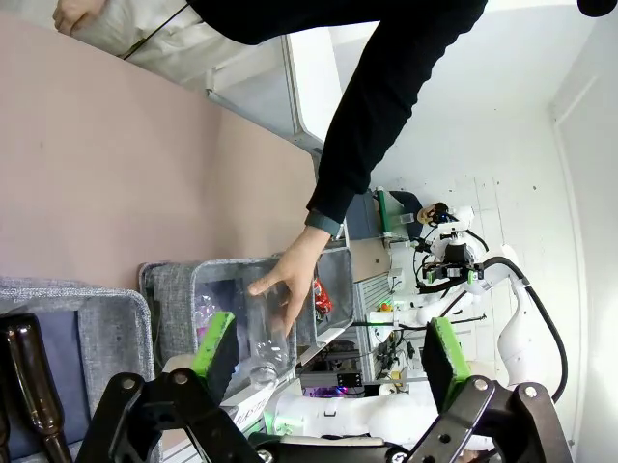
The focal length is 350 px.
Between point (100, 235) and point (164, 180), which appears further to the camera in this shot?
point (164, 180)

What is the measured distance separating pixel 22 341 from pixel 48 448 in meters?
0.12

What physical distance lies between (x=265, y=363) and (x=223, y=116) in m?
0.51

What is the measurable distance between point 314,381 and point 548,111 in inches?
124.73

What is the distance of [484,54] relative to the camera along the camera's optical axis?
6.390 ft

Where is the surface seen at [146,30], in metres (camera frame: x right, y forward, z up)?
(-0.307, 0.532, 0.390)

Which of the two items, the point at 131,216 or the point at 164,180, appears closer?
the point at 131,216

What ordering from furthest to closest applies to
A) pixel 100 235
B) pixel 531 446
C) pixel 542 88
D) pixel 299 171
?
pixel 542 88, pixel 299 171, pixel 100 235, pixel 531 446

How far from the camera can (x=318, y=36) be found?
145.7 centimetres

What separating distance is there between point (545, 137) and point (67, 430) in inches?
144.54

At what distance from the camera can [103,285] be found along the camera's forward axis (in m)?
0.40

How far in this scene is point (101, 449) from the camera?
0.216 feet

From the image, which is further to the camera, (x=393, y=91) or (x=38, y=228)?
(x=393, y=91)

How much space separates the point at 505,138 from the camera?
287.9 cm

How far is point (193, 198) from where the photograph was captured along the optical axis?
58.7cm

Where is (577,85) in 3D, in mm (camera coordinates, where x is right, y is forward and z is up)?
(2116, 1983, 1191)

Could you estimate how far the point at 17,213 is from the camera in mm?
294

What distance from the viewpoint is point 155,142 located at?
0.52m

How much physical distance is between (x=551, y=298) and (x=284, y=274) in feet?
10.33

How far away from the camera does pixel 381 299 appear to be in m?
2.59

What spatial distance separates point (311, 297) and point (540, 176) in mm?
3001

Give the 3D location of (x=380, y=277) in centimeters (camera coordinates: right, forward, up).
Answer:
(55.0, 262.8, -31.1)

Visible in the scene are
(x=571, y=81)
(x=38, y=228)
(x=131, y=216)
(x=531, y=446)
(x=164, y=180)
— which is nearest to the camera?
(x=531, y=446)
